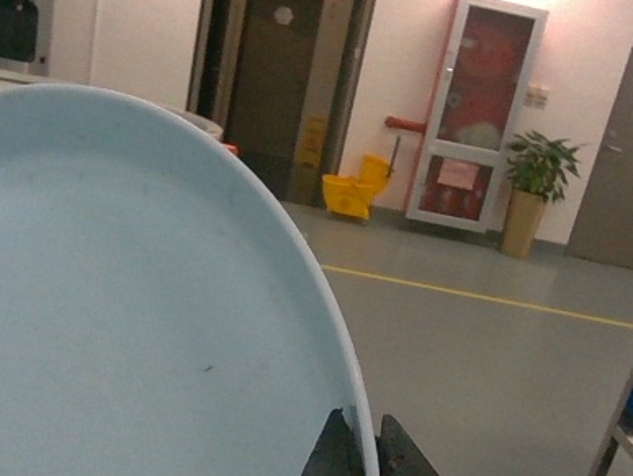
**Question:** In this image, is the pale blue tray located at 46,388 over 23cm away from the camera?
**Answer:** Nope

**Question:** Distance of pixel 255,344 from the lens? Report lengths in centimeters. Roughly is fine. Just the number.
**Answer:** 12

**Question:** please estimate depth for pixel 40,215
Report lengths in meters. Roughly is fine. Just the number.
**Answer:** 0.14

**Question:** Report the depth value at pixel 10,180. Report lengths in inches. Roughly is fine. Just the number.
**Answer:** 6

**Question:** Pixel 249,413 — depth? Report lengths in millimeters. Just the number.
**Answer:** 114

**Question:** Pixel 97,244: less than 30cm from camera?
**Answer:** Yep

